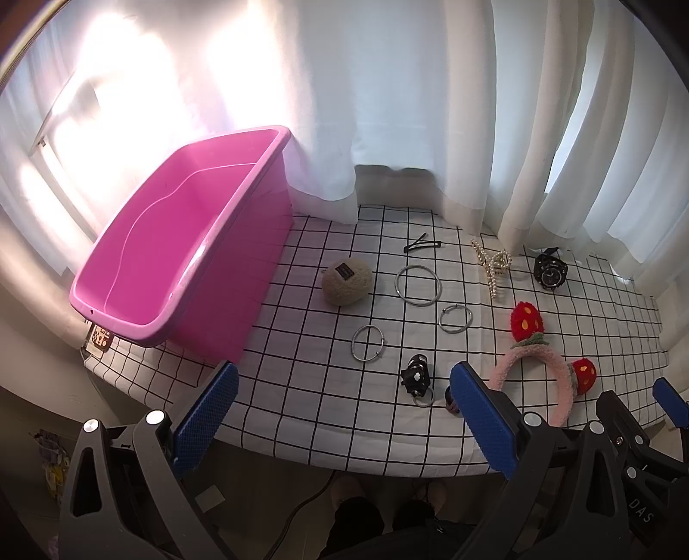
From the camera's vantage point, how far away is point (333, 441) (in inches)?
11.25

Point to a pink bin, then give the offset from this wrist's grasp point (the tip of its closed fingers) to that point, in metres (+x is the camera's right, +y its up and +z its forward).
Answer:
(181,254), offset (-0.317, 0.100, 0.307)

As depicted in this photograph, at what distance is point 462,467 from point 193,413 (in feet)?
1.079

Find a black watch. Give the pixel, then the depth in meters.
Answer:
(550,269), 0.343 meters

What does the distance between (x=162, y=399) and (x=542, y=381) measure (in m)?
0.579

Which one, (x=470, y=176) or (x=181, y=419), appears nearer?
(x=181, y=419)

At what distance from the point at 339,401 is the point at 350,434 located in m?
0.045

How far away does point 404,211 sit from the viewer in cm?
48.6

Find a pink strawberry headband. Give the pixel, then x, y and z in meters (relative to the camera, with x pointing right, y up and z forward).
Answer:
[542, 370], at (0.298, -0.123, 0.303)

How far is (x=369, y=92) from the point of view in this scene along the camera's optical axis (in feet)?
1.054

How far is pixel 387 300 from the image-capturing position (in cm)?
38.6

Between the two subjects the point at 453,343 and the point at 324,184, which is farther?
the point at 324,184

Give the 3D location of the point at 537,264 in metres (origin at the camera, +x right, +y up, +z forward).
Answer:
(0.333, 0.042, 0.368)

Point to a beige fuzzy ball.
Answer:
[346,282]

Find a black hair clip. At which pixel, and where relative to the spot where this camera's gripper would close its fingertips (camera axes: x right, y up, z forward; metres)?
[422, 245], offset (0.132, 0.108, 0.301)

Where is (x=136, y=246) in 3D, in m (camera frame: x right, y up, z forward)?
(-0.344, 0.070, 0.331)

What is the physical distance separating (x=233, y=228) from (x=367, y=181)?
0.287 metres

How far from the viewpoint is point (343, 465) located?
10.65 inches

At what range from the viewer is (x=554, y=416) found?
10.32 inches

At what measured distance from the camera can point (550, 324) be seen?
13.29 inches

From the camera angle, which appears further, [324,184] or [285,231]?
[285,231]

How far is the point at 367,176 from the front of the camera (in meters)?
0.450
